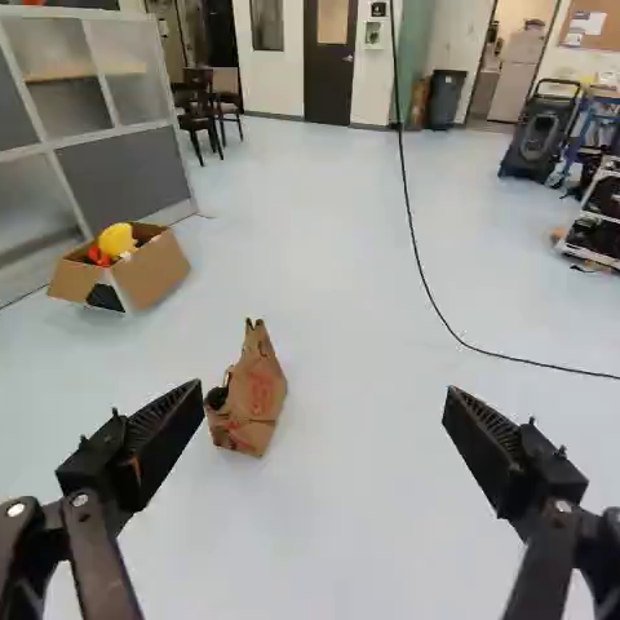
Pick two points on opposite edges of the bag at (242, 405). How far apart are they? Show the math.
Physical size: about 40.9 cm
Opposite edges: (227, 448), (269, 335)
Size in pixels = sqrt((269 - 227)^2 + (448 - 335)^2) = 121 px
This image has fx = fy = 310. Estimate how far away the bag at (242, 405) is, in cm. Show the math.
Depth = focal length * physical size / size in pixels = 310 * 40.9 / 121 = 104.8 cm
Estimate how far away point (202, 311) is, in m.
1.649
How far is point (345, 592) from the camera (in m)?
0.773
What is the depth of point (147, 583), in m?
0.783
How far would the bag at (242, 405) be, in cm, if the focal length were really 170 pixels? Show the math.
Depth = focal length * physical size / size in pixels = 170 * 40.9 / 121 = 57.5 cm
